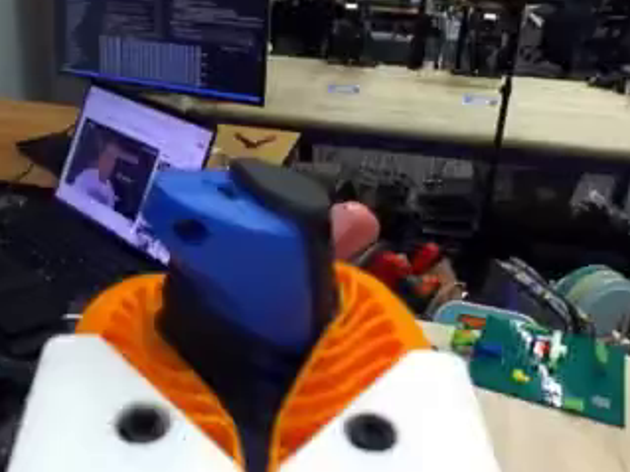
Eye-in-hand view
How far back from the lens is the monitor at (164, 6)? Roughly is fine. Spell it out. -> Five feet
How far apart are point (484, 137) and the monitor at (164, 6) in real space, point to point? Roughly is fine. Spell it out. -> Three feet
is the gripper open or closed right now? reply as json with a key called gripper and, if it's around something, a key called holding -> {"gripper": "closed", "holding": "blue and black object"}
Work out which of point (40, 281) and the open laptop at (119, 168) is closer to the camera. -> Point (40, 281)
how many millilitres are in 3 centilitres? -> There are 30 millilitres in 3 centilitres.
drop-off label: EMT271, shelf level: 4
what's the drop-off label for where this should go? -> EMT271
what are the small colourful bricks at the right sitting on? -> They're on a green board that's lying on the light wooden table.
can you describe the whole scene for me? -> A gripper with white and orange fingers is holding a blue and black object up close to the camera. Behind it there's a cluttered workspace with a lit laptop and a screen on the left, and a green board with colourful bricks on the right. Wooden shelves with assorted items fill the background.
